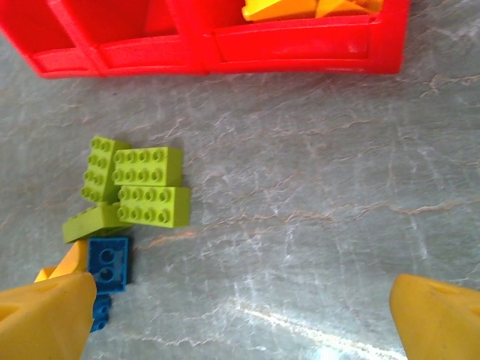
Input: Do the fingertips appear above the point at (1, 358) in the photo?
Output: Yes
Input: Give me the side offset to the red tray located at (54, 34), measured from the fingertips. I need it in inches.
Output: Left by 8.3 inches
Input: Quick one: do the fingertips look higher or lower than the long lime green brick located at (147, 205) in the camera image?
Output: Lower
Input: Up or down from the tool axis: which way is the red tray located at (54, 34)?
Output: Up
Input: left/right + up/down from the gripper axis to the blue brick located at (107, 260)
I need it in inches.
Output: Left by 4.7 inches and down by 4.2 inches
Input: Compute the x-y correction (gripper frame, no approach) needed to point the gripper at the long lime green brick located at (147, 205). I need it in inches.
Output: Left by 3.1 inches and down by 2.1 inches
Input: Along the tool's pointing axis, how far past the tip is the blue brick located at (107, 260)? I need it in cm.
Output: 13.0 centimetres
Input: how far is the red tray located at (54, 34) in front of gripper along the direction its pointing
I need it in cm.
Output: 29.1 centimetres
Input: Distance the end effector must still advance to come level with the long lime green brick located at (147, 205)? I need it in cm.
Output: 13.7 centimetres
